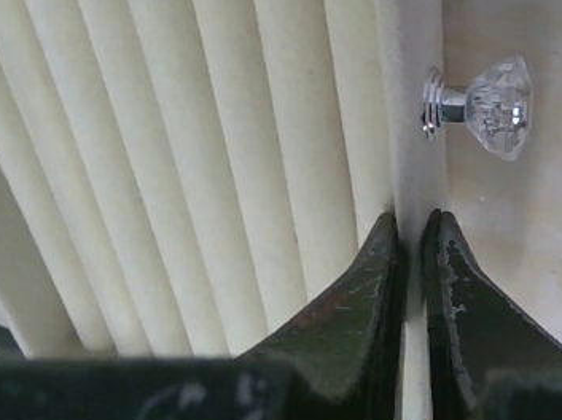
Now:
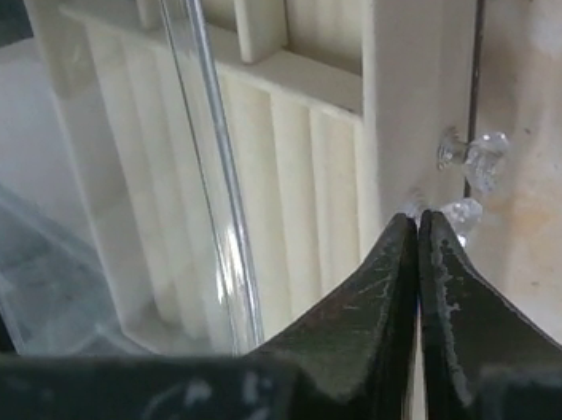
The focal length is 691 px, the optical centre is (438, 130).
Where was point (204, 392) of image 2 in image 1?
on the gripper
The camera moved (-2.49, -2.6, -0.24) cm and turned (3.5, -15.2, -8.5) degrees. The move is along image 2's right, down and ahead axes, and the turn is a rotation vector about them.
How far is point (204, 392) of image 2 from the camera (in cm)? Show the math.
Match in image 1: it moves with the camera, so can't triangulate
Depth by eye ≈ 3.2 cm
